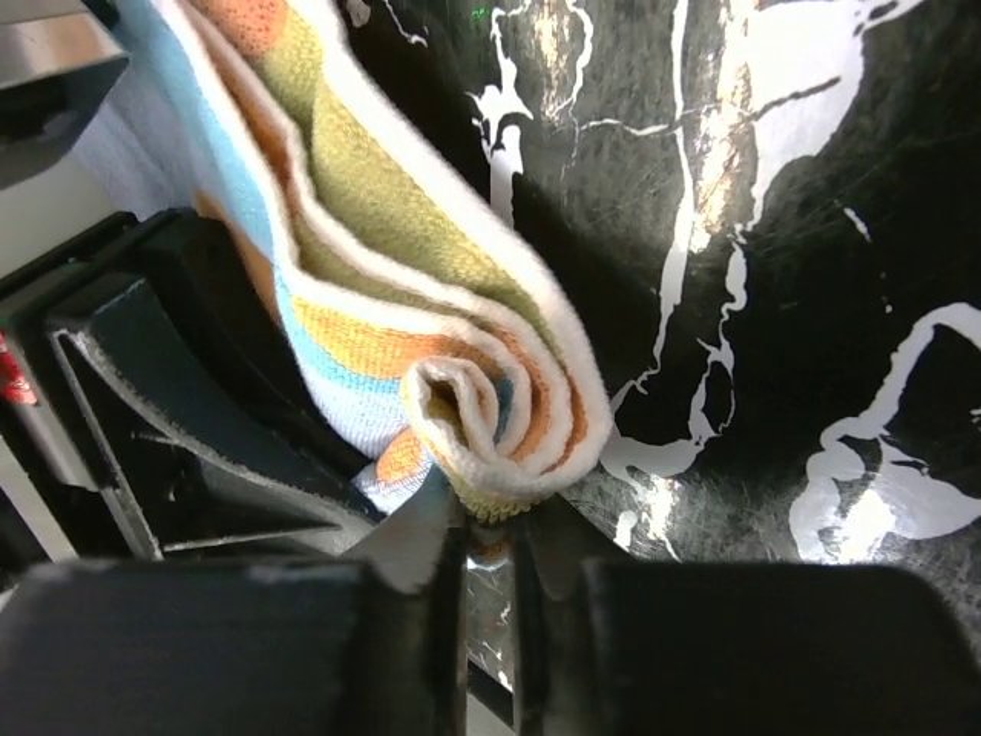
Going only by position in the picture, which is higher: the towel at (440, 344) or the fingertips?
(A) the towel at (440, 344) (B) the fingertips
A
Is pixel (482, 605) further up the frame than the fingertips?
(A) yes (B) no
B
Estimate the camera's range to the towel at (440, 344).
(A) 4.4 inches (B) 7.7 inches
A
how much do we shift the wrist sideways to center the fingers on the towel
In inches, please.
left by 0.3 inches
